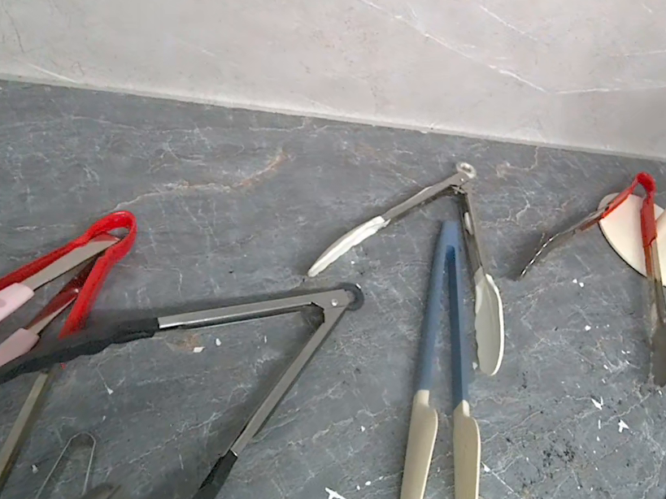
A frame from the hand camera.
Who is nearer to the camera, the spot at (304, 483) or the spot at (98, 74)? The spot at (304, 483).
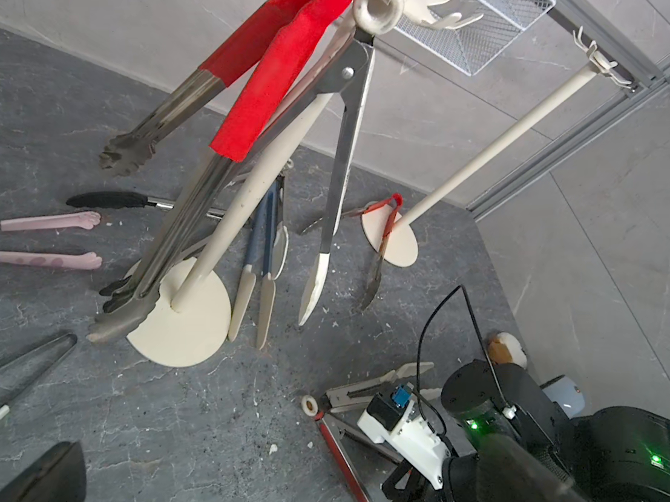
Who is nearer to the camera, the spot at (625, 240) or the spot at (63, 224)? The spot at (63, 224).
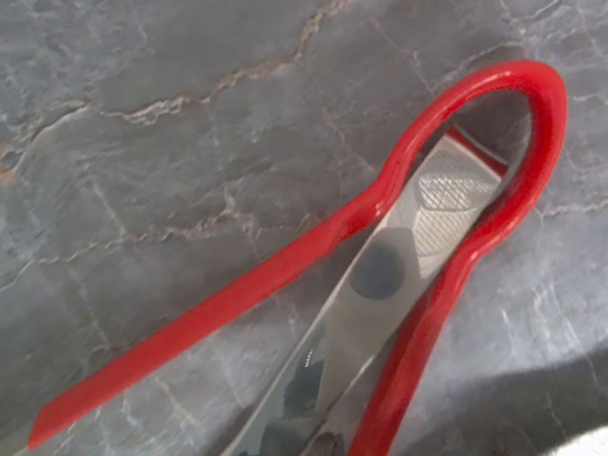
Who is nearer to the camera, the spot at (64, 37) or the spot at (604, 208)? The spot at (604, 208).
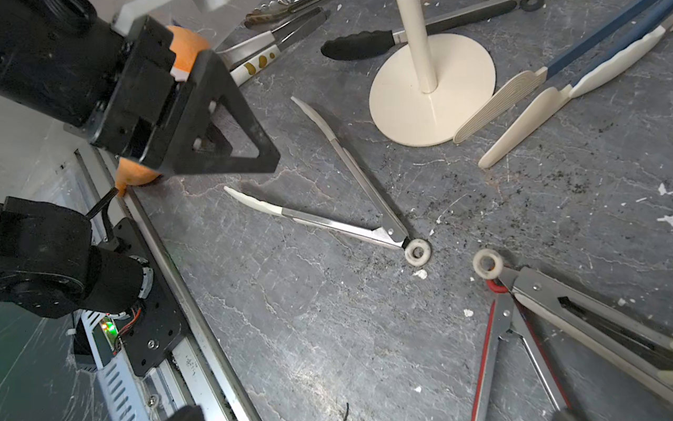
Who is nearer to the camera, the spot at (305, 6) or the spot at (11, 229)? The spot at (11, 229).
